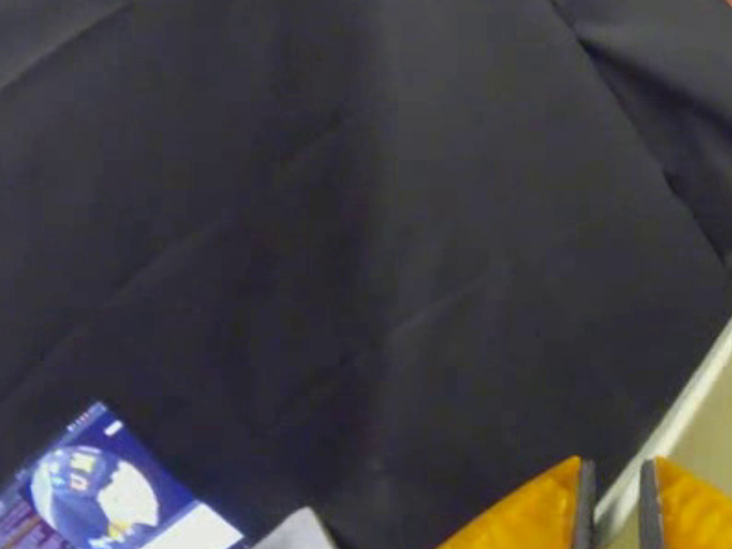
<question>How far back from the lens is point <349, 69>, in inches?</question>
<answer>It's roughly 34.5 in from the lens.</answer>
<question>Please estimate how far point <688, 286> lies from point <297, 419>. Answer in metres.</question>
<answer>approx 0.704 m</answer>
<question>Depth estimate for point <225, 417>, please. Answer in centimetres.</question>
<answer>It's roughly 91.1 cm from the lens.</answer>
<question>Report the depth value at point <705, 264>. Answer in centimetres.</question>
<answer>It's 90.1 cm away.</answer>
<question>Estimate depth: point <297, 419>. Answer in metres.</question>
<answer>Around 0.924 m.</answer>
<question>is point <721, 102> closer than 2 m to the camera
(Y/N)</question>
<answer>Y</answer>
